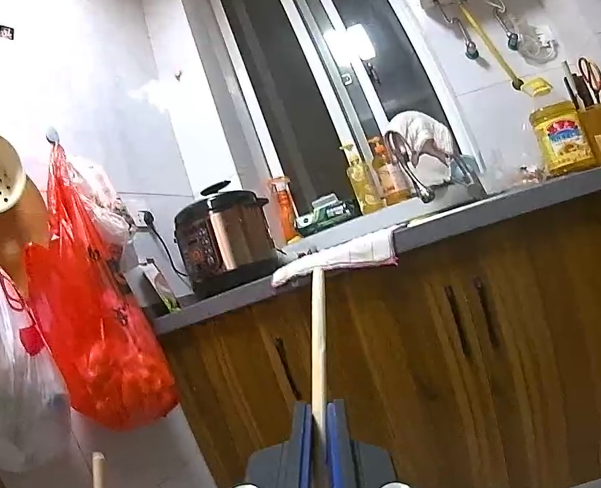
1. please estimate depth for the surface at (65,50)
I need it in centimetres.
110.5 cm
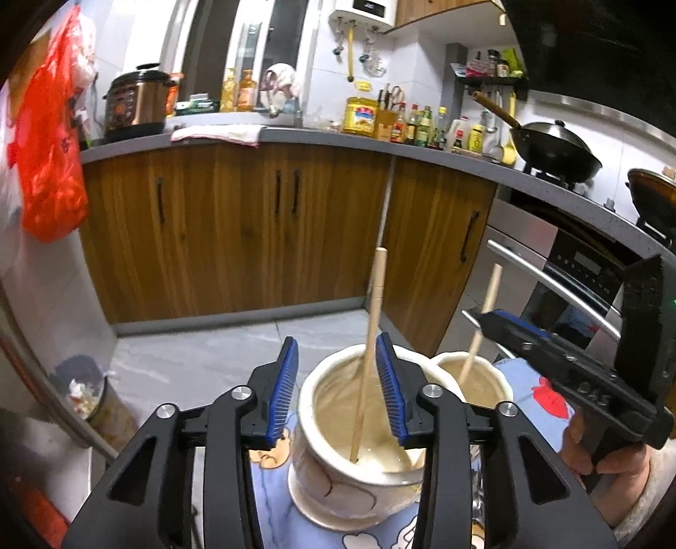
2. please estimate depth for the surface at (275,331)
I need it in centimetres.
108.8 cm
